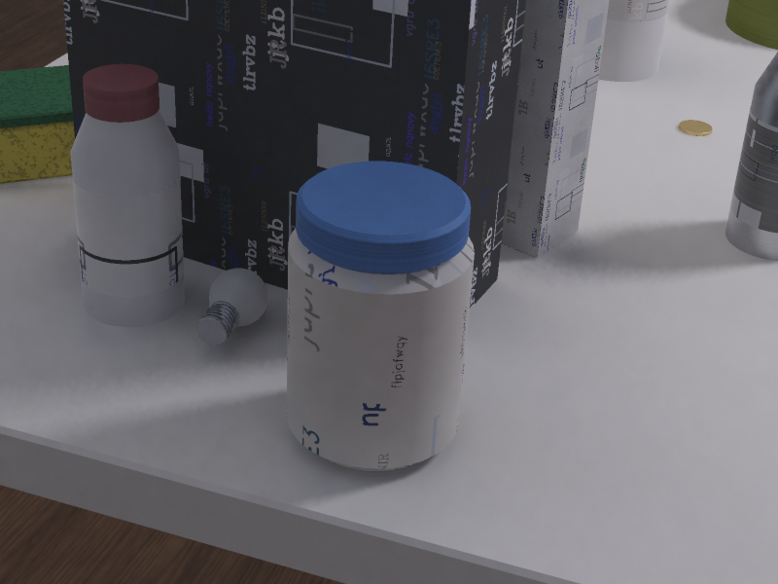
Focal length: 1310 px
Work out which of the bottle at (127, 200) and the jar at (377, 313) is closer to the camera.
The jar.
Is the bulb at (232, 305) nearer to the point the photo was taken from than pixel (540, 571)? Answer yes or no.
No.
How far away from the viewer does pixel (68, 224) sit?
Roughly 640 mm.
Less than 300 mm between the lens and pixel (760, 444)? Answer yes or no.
No.
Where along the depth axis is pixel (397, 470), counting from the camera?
Roughly 489 mm.
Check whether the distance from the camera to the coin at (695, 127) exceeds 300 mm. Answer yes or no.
Yes.
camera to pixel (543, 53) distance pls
Roughly 585 mm.
